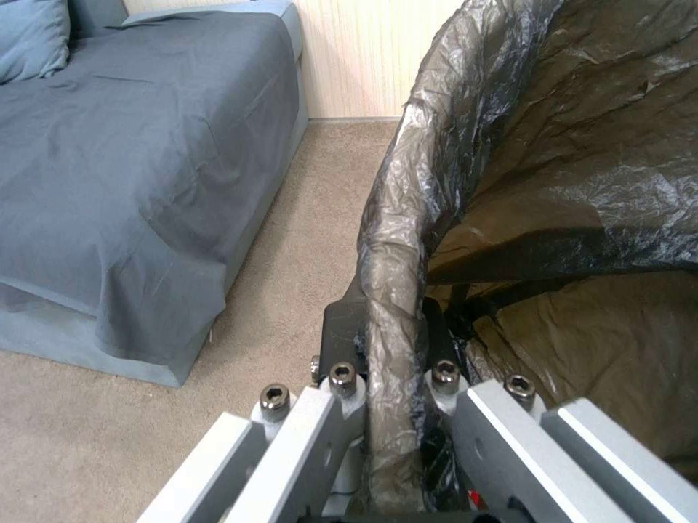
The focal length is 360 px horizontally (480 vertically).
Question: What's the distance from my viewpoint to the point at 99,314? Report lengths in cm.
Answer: 48.7 centimetres

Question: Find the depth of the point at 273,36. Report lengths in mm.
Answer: 850 millimetres

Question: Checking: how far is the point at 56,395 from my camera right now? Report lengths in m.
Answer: 0.699 metres

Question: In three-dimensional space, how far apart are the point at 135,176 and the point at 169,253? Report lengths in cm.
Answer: 10.4 centimetres

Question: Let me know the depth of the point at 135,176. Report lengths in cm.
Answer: 53.2 centimetres

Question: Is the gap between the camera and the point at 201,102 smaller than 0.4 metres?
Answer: No

